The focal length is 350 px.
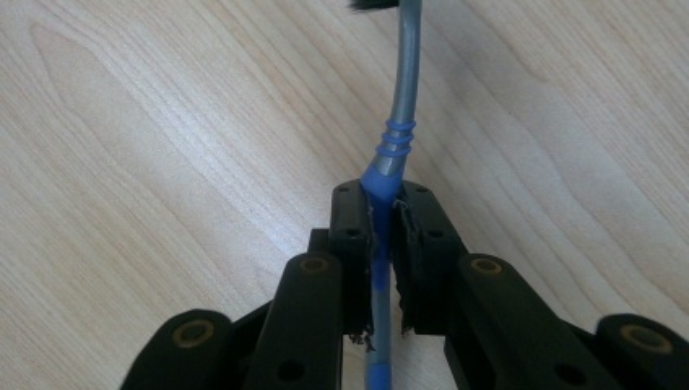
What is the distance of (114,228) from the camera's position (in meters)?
0.141

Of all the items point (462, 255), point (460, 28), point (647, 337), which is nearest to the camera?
point (647, 337)

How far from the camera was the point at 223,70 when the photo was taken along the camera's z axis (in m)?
0.133

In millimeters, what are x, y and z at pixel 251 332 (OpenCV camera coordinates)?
(-17, 26, 65)

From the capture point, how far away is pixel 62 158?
0.139 meters

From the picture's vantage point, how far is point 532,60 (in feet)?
0.421

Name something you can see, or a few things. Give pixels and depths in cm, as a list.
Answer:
- toothbrush (392,147): 9.3 cm

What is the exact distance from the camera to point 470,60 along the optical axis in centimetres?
12.9

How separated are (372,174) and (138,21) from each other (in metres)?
0.110

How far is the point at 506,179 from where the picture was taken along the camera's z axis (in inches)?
5.24

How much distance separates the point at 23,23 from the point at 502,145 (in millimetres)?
188

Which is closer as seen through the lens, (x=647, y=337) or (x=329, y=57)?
(x=647, y=337)

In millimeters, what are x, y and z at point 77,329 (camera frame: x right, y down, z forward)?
(-111, 56, 146)

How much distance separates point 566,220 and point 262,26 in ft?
0.446

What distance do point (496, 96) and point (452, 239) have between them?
0.078 m

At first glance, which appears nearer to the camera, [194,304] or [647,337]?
[647,337]

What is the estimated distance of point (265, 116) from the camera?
0.440 ft

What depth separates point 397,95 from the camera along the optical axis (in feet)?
0.298
